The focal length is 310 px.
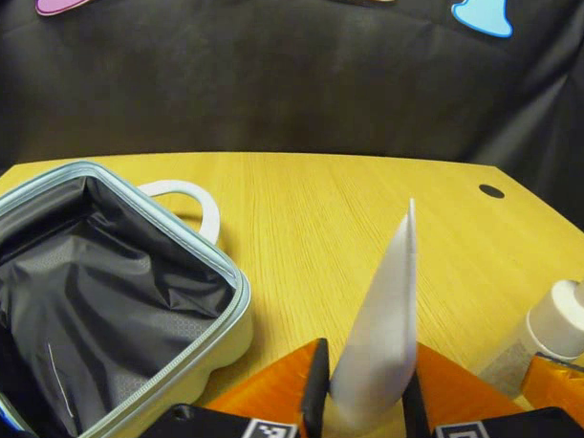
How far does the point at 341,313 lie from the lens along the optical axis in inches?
9.72

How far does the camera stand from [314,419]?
82 mm

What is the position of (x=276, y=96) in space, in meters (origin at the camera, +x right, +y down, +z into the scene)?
(-0.034, -0.221, 0.457)

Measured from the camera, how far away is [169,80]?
0.422m

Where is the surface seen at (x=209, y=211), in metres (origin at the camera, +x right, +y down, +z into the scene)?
(-0.075, -0.007, 0.271)

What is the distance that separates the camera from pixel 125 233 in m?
0.267

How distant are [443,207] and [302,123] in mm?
276

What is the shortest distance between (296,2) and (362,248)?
1.372 feet

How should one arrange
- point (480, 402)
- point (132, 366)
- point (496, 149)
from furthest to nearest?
point (496, 149), point (132, 366), point (480, 402)

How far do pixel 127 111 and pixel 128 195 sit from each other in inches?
11.13

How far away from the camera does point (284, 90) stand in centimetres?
45.1

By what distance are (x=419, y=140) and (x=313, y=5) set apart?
34.3 cm

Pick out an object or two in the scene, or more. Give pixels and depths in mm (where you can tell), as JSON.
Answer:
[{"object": "white tube", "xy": [384, 320], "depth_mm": 88}, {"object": "small pale suitcase", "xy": [193, 372]}, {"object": "wooden table", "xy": [332, 206], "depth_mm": 397}]

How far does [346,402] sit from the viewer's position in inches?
4.09

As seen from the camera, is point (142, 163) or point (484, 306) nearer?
point (484, 306)

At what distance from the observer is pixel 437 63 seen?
0.425 metres

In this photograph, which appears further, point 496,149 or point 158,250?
point 496,149

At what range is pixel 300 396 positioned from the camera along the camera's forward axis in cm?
9.2
